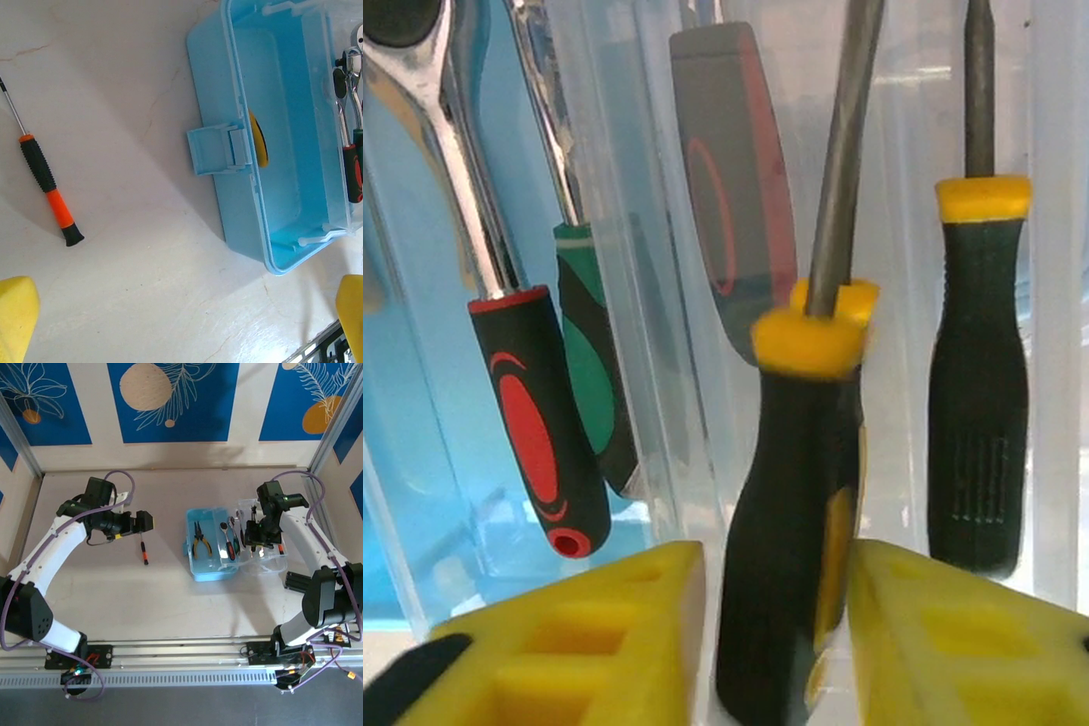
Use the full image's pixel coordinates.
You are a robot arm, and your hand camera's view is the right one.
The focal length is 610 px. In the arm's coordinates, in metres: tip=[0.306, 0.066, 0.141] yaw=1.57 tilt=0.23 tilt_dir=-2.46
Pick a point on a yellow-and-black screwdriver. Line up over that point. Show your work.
Yellow-and-black screwdriver: pixel (787, 493)
Spot straight below the gripper: (777, 570)
Error right in the picture: about 0.002 m
Error up in the picture: about 0.018 m
Picture right, in the arm's axes = (cos(yaw), sin(yaw)) = (cos(1.57), sin(1.57)) = (0.001, 1.000)
Picture up, in the arm's axes = (-sin(yaw), cos(yaw)) = (-1.000, 0.001)
Move = error right * picture right + error up * picture up = 0.002 * (0.001, 1.000) + 0.018 * (-1.000, 0.001) = (-0.018, 0.002) m
Target = tip + move = (0.306, 0.066) + (-0.018, 0.002) = (0.288, 0.068) m
Distance to move = sqrt((-0.018)^2 + 0.002^2) = 0.018 m
Lined up before the move (within 0.02 m)? 0.018 < 0.02, so yes
